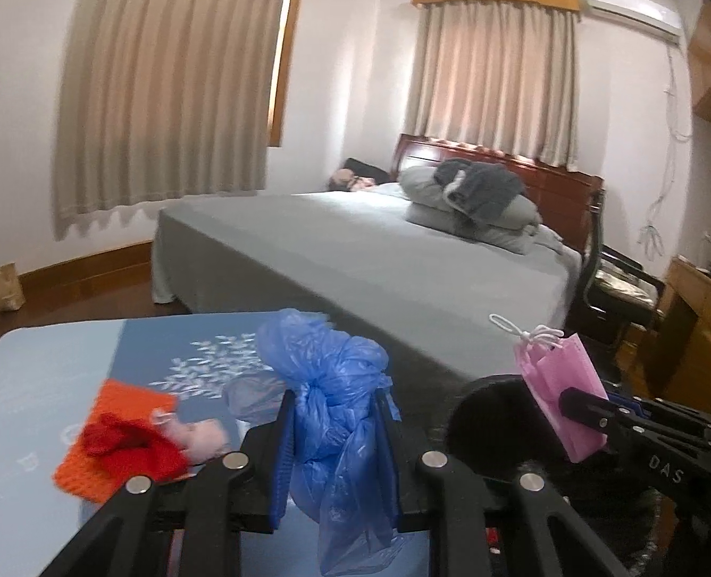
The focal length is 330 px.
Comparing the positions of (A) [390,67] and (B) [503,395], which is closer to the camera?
(B) [503,395]

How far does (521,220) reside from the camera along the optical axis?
4.636 ft

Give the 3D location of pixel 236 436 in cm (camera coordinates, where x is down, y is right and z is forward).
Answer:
(14.3, -11.5, 27.9)

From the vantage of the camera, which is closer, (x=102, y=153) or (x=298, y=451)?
(x=298, y=451)

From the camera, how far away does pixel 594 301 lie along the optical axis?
1.29 m

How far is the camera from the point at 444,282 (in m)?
0.88

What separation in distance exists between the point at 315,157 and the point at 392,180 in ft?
2.37

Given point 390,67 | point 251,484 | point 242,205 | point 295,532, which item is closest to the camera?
point 251,484

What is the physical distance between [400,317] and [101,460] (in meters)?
0.61

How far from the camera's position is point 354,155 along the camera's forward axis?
10.154ft

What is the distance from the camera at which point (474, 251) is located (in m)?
1.32

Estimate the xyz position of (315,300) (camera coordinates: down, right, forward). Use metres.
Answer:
(0.030, -0.098, 0.788)

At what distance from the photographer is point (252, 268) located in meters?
0.95

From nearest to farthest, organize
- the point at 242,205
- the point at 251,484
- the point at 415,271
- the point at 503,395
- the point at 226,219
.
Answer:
the point at 251,484 < the point at 503,395 < the point at 415,271 < the point at 226,219 < the point at 242,205

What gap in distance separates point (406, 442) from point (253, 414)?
74mm

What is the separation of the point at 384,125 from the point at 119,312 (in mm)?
2708

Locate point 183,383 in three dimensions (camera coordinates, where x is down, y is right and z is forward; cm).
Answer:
(10.8, -19.8, 32.8)

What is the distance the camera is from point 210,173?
196.1 centimetres

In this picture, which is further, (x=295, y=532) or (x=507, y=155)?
(x=507, y=155)

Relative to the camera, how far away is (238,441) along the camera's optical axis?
0.893 feet

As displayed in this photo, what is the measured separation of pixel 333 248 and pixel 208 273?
0.52m

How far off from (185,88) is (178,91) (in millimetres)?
50

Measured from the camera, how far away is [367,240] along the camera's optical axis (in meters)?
1.18
